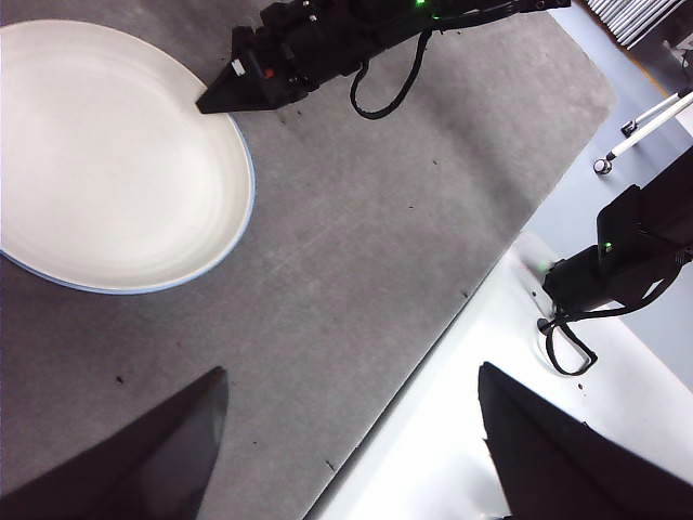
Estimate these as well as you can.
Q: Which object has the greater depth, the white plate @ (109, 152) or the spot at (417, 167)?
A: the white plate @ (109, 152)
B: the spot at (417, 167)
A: B
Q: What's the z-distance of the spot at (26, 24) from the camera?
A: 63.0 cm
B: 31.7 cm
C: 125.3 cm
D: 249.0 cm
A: B
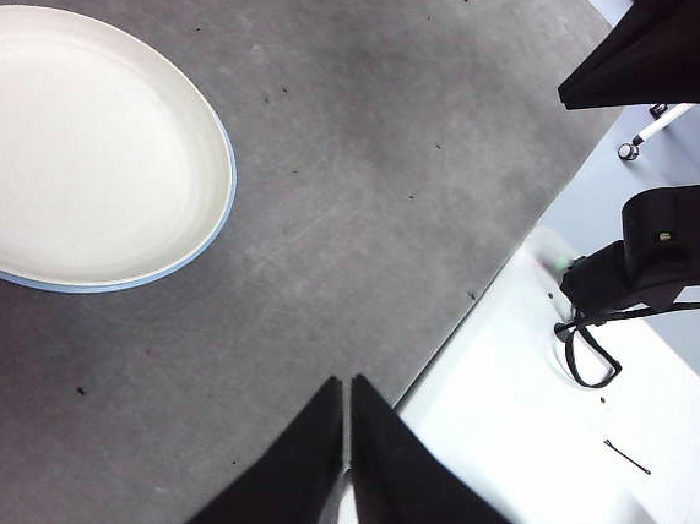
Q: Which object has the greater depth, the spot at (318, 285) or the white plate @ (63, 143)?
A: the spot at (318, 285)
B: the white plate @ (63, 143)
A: A
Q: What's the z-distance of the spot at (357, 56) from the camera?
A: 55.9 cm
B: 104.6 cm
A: A
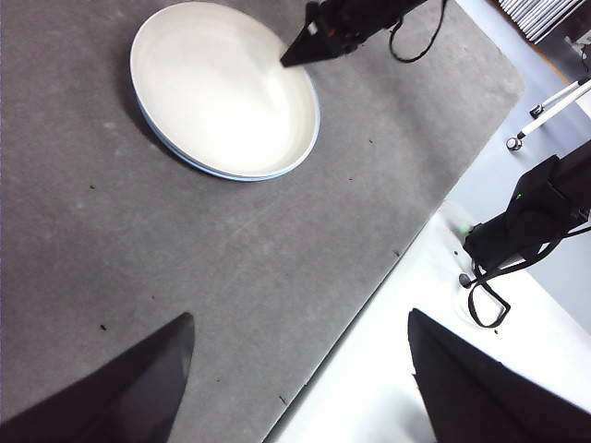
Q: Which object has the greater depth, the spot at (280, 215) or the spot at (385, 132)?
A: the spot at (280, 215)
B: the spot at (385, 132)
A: B
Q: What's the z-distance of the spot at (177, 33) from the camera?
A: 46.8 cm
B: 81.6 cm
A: A
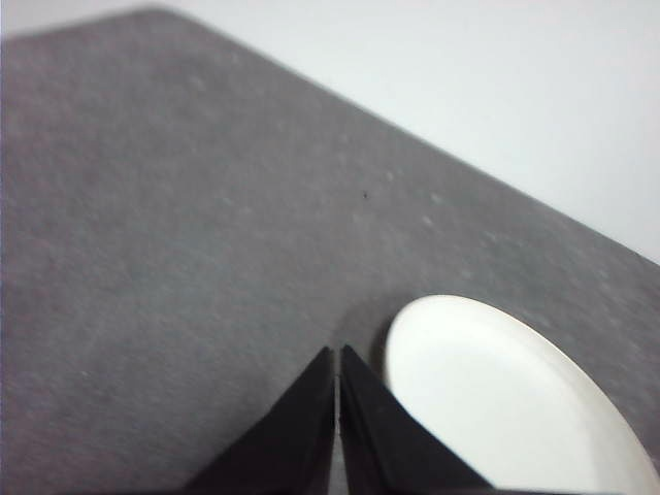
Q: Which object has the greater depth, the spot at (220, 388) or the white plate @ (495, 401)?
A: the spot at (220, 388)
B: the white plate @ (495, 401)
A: B
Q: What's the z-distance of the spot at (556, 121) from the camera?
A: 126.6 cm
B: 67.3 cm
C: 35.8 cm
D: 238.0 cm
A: B
